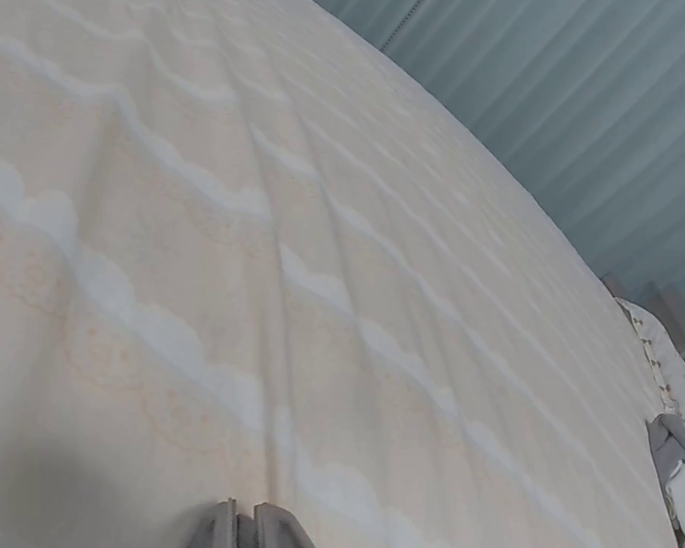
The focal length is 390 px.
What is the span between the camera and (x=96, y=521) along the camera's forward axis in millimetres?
66

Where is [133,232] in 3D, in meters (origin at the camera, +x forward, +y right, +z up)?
(0.123, -0.072, 0.016)

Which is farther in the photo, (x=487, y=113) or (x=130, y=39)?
(x=487, y=113)

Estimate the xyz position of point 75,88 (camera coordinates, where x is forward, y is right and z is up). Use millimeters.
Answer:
(148, -121, 94)

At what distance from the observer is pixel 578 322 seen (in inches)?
21.45

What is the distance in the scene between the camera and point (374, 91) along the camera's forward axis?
1.774ft

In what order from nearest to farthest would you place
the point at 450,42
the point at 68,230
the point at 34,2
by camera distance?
1. the point at 68,230
2. the point at 34,2
3. the point at 450,42

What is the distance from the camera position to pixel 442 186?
0.430m

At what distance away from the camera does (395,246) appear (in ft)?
0.836

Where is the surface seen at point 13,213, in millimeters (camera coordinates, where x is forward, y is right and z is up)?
(93, -100, 22)

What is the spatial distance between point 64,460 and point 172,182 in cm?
11.8

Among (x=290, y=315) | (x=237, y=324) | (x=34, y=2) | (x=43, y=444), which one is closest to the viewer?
(x=43, y=444)

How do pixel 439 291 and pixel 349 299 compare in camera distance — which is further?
pixel 439 291

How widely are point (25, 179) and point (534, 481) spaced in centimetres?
29.6

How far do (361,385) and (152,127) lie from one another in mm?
152

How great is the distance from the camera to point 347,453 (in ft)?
0.427

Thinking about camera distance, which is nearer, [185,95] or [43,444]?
[43,444]

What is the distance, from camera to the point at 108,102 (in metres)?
0.156

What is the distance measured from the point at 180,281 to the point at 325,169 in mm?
155

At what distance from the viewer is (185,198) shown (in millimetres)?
151

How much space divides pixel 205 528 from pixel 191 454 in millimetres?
26

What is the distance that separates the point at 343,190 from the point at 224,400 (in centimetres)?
17.4

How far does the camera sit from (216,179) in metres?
0.171
